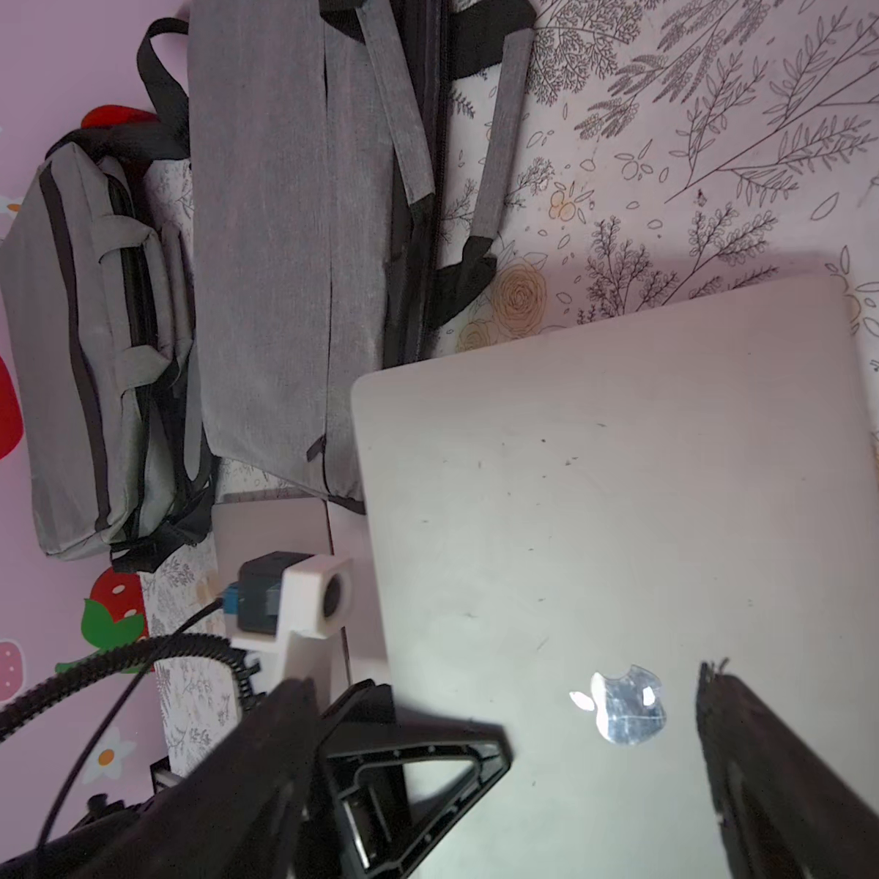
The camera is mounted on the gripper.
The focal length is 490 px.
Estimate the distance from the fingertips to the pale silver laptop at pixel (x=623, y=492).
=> 119 mm.
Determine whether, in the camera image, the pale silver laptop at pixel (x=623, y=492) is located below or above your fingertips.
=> Above.
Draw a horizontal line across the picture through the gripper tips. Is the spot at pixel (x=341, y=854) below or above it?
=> Below.
